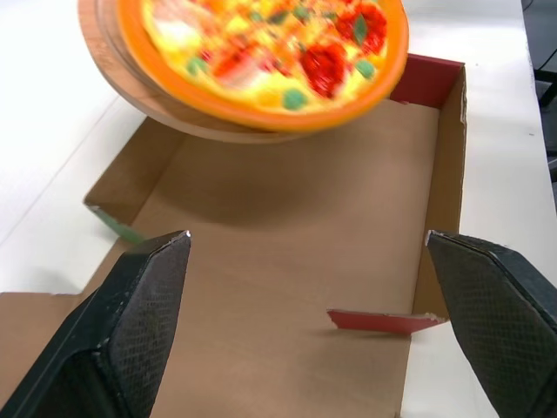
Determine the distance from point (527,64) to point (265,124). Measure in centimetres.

Roughly 34.7 centimetres.

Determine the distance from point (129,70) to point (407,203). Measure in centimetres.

Roughly 21.5 centimetres.

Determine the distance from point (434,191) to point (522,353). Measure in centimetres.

Roughly 21.8 centimetres.

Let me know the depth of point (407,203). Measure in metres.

Roughly 0.271 metres.

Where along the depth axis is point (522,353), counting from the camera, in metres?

Roughly 0.063 metres.

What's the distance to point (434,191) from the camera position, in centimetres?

Roughly 26.3 centimetres.

